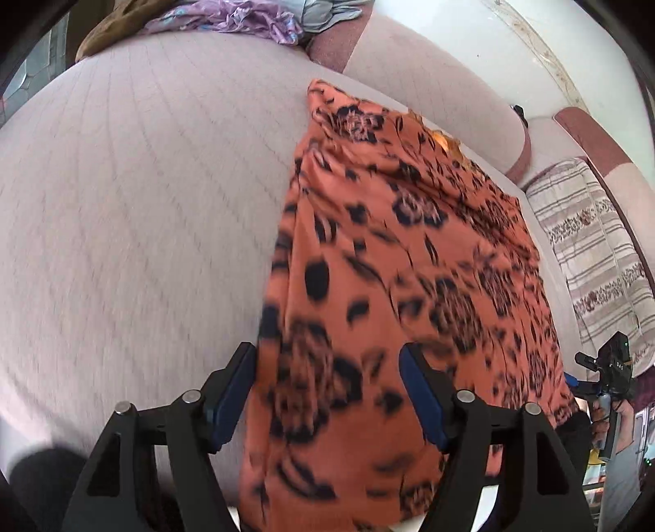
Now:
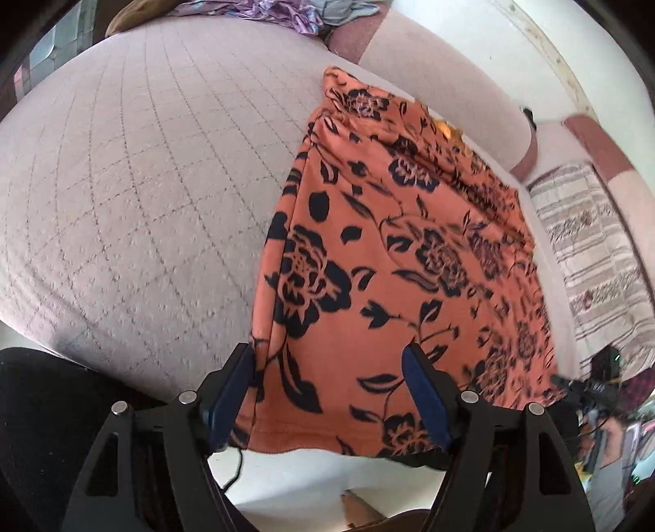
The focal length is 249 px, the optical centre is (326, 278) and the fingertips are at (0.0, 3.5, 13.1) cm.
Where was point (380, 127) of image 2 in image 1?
[378, 153]
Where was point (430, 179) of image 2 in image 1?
[437, 212]
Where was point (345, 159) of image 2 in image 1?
[341, 203]
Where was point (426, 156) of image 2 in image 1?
[430, 182]
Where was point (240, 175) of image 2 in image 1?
[216, 246]
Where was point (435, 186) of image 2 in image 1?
[443, 219]
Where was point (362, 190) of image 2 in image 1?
[365, 245]
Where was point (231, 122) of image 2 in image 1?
[204, 166]
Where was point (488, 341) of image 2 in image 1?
[503, 387]
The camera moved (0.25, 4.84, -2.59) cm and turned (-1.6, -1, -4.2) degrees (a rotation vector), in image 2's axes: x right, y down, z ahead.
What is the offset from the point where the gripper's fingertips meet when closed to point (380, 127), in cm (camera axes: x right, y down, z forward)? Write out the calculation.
In image 1: (378, 153)
Lens distortion: too large to triangulate
Estimated depth ≈ 25.8 cm
Right of the camera ≈ 6.6 cm
Down from the camera ≈ -18.4 cm
Offset = (right, down, depth) - fingertips = (6.6, -18.4, 25.8) - (0.0, 3.5, 13.1) = (6.6, -21.9, 12.7) cm
Between the fingers? no
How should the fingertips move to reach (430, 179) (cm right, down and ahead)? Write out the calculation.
In image 1: (437, 212)
Lens distortion: too large to triangulate
Estimated depth ≈ 24.3 cm
Right of the camera ≈ 11.5 cm
Down from the camera ≈ -11.0 cm
Offset = (right, down, depth) - fingertips = (11.5, -11.0, 24.3) - (0.0, 3.5, 13.1) = (11.5, -14.5, 11.2) cm
Between the fingers? no
